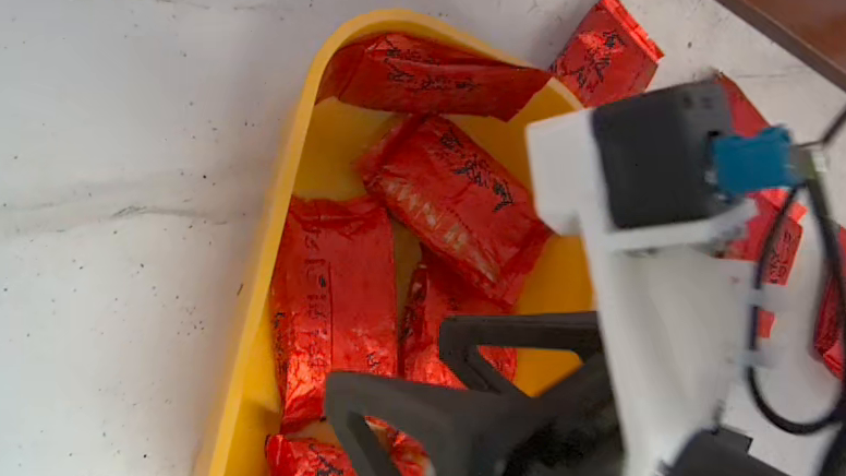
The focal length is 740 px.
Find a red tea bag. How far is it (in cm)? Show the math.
Pixel: (437, 179)
Edge pixels: (385, 133), (531, 270)
Size in pixels = sqrt((531 - 385)^2 + (270 - 133)^2) = 200 px
True size ≈ 9.6 cm
Depth = focal length * true size / size in pixels = 740 * 9.6 / 200 = 35.5 cm
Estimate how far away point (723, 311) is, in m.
0.195
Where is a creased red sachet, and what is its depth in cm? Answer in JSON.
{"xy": [612, 56], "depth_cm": 44.0}
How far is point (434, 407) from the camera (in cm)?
20.2
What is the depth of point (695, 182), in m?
0.176
